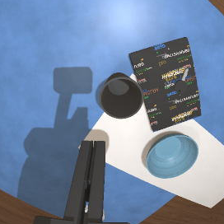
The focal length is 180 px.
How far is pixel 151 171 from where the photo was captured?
0.383 meters

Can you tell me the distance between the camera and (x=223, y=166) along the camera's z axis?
1.465 ft

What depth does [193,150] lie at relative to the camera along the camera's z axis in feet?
1.227

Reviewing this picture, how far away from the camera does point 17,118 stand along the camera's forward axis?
14.48 inches

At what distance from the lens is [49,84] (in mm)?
337

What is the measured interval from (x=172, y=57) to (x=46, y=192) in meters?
0.498

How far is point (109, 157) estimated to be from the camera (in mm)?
415

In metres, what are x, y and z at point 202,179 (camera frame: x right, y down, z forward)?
(0.280, 0.204, 0.463)

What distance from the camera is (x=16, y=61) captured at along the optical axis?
0.314 m

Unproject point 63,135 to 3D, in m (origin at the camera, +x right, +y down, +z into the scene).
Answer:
(-0.111, 0.054, 0.388)

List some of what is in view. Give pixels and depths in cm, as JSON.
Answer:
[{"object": "book", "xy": [162, 80], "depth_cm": 32.1}, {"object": "cup", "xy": [121, 96], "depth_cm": 33.8}, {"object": "key", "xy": [181, 83], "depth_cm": 32.0}, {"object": "bowl", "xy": [171, 156], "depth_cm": 41.2}]

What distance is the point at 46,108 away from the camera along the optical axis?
359mm

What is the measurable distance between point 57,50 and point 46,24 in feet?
0.186
